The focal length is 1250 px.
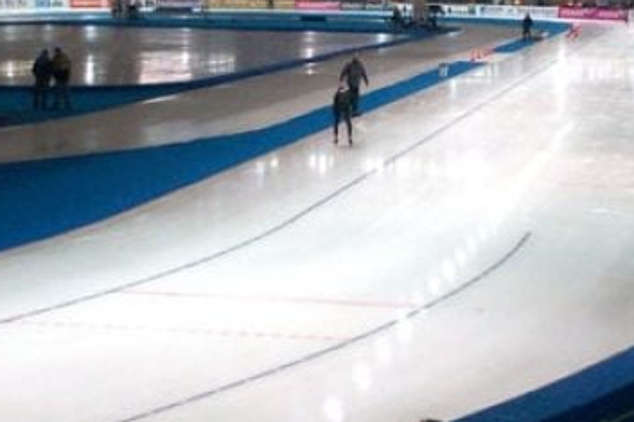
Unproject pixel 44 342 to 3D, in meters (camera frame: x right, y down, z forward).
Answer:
(-1.99, 0.95, 9.16)

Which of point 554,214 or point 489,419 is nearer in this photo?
point 489,419

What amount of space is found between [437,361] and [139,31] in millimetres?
43779

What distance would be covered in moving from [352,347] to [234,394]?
132 centimetres

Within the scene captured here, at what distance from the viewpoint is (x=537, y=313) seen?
9981mm

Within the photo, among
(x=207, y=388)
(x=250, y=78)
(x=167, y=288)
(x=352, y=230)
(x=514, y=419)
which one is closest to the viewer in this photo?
(x=514, y=419)

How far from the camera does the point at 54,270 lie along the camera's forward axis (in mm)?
11409

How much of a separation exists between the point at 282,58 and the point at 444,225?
23.8 meters

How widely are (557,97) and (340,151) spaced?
925cm

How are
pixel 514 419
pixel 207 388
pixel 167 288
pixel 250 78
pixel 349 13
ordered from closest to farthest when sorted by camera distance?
1. pixel 514 419
2. pixel 207 388
3. pixel 167 288
4. pixel 250 78
5. pixel 349 13

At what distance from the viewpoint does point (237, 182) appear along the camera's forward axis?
1605 cm

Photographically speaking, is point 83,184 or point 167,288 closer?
point 167,288

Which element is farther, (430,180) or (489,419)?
(430,180)

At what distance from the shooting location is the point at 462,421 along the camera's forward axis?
5.66 meters

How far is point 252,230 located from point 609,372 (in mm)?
7311

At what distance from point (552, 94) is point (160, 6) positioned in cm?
4461

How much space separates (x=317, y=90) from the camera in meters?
27.5

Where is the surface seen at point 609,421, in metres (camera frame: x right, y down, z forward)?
(1.39, 0.99, 5.98)

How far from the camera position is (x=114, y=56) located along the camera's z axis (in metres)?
36.2

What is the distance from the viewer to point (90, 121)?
2024cm

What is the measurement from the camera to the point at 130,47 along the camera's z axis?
4052cm

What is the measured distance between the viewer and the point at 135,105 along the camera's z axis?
22.6m

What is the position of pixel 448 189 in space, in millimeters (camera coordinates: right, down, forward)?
(1646, -273, 15689)
